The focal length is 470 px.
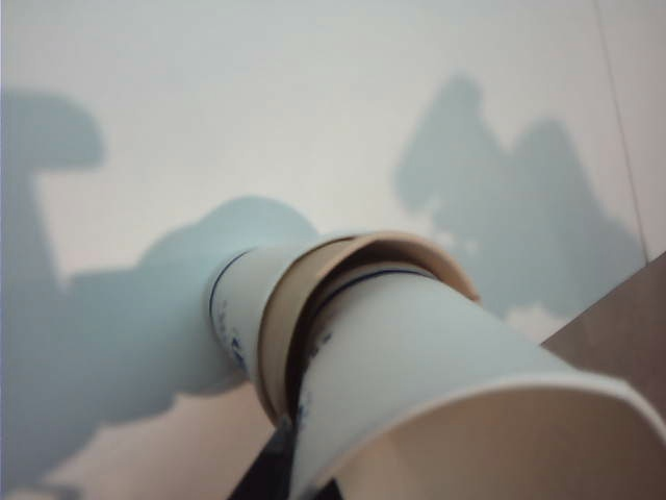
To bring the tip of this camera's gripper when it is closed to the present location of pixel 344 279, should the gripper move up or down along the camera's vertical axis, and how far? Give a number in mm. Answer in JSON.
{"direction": "up", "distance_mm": 30}

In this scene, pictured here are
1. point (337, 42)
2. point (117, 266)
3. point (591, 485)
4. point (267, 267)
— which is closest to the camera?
point (591, 485)

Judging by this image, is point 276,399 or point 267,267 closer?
point 276,399

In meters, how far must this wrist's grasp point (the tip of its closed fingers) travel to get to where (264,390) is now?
0.045

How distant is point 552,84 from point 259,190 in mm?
235

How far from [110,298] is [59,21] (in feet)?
0.367

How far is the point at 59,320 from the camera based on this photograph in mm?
190

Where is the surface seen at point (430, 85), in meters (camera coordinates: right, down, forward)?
(0.053, -0.098, 0.281)

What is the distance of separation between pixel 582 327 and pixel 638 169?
0.476 feet

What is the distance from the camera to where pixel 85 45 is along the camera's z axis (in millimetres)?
191

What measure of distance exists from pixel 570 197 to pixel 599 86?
0.303 feet

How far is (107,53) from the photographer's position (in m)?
0.195

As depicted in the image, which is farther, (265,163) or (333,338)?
(265,163)

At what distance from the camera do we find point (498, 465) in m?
0.123

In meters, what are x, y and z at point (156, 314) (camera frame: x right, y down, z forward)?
(-0.081, 0.028, 0.208)

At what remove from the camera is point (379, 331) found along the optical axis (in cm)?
10.3

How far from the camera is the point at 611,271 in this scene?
381mm

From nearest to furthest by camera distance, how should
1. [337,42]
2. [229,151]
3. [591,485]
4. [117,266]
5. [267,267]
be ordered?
1. [591,485]
2. [267,267]
3. [117,266]
4. [229,151]
5. [337,42]

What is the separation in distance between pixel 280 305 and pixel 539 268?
25.6 centimetres

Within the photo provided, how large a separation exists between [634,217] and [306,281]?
1.211ft

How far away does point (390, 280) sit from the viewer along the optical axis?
12.8cm

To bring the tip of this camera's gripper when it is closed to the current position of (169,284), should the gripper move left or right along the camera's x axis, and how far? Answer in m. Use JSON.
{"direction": "left", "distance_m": 0.067}

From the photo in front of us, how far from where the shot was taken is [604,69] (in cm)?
36.8

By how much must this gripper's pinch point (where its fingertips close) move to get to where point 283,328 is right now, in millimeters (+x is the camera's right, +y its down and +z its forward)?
(-7, -17, 33)

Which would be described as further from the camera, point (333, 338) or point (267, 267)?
point (267, 267)

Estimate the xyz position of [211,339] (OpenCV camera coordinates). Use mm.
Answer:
(-61, 41, 220)

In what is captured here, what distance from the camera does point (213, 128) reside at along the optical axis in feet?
0.714
